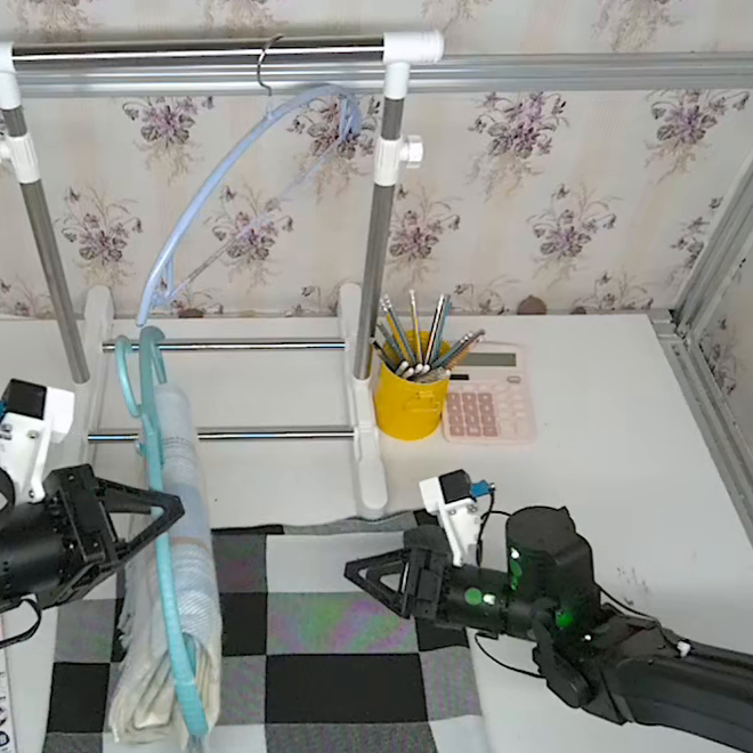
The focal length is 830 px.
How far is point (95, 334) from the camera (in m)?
1.158
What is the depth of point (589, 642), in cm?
67.7
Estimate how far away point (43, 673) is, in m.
0.890
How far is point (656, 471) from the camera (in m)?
1.065
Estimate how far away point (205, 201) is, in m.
0.769
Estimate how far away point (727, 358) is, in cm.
120.1
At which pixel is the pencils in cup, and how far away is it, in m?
(412, 351), 1.065 m
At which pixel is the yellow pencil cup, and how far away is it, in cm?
(404, 409), 103.7 cm
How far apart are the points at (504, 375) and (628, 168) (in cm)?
31.5
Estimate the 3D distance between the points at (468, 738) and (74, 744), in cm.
39.4
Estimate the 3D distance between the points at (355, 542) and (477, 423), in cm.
24.6
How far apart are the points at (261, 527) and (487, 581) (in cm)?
31.6
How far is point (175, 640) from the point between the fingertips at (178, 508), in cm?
9.1
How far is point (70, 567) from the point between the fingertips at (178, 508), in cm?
10.4
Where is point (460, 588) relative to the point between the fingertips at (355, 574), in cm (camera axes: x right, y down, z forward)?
8.7, -0.4, -7.6
